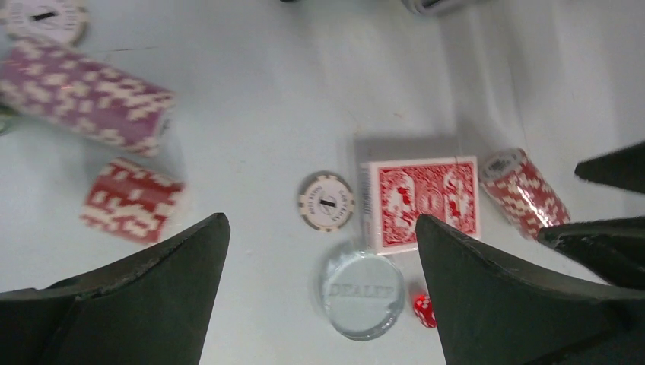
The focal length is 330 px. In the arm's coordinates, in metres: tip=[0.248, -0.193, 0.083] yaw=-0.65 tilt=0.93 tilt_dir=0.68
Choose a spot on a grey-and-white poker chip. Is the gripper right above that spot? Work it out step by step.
Grey-and-white poker chip: at (325, 204)
Spot straight below the gripper: (286, 210)
Offset right in the picture ≈ 0.028 m
Offset up in the picture ≈ 0.003 m
Picture right, in the arm's axes = (cos(yaw), sin(yaw)) = (cos(-0.65), sin(-0.65)) = (0.796, -0.605)
Picture up, in the arm's axes = (-sin(yaw), cos(yaw)) = (0.605, 0.796)
Move = offset right × picture right + offset up × picture up = 0.028 × (0.796, -0.605) + 0.003 × (0.605, 0.796) = (0.024, -0.015) m
Goal = tip + move = (0.248, -0.193) + (0.024, -0.015) = (0.272, -0.208) m
Length of the move = √(0.024² + (-0.015)²) = 0.028 m
Lined up (within 0.02 m)? 0.028 ≥ 0.02, so no
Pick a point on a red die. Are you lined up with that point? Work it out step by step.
Red die: at (424, 312)
Spot straight below the gripper: (286, 210)
Offset right in the picture ≈ 0.103 m
Offset up in the picture ≈ -0.079 m
Picture right, in the arm's axes = (cos(yaw), sin(yaw)) = (cos(-0.65), sin(-0.65)) = (0.796, -0.605)
Picture up, in the arm's axes = (-sin(yaw), cos(yaw)) = (0.605, 0.796)
Move = offset right × picture right + offset up × picture up = 0.103 × (0.796, -0.605) + (-0.079) × (0.605, 0.796) = (0.034, -0.125) m
Goal = tip + move = (0.248, -0.193) + (0.034, -0.125) = (0.282, -0.318) m
Length of the move = √(0.034² + (-0.125)²) = 0.130 m
Lined up (within 0.02 m)? 0.130 ≥ 0.02, so no
